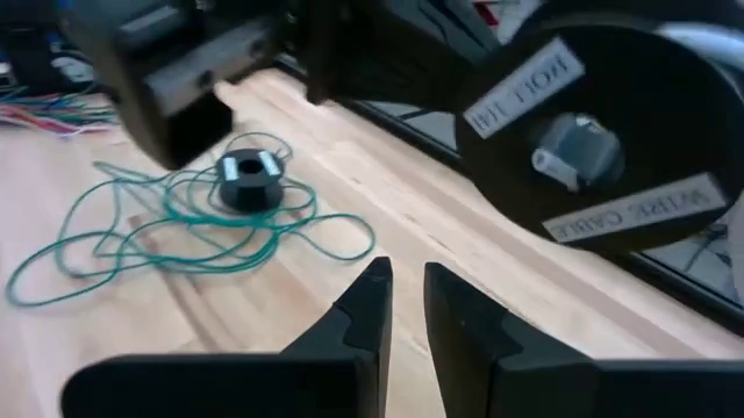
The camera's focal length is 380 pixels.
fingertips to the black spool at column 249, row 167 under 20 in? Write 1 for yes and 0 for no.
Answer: 1
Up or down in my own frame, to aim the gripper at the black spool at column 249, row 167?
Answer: down
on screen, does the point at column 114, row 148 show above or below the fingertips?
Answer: above
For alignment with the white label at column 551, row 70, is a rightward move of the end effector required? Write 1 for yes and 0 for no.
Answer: 1
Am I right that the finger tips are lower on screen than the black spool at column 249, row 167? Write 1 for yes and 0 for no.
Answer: 1
